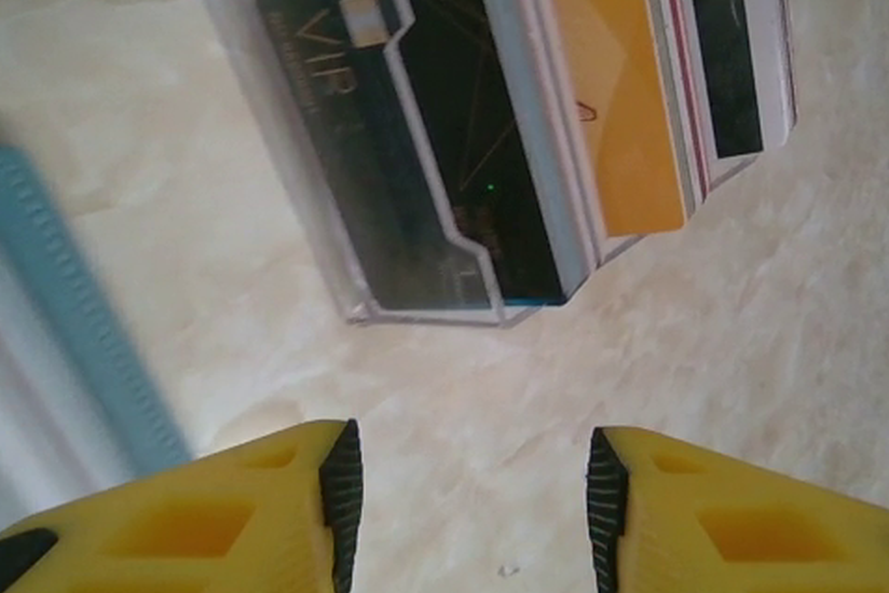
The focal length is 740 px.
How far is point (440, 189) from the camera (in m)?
0.17
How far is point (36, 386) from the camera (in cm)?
13.4
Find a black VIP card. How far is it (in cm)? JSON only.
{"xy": [448, 49], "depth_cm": 15.6}
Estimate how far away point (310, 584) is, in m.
0.07
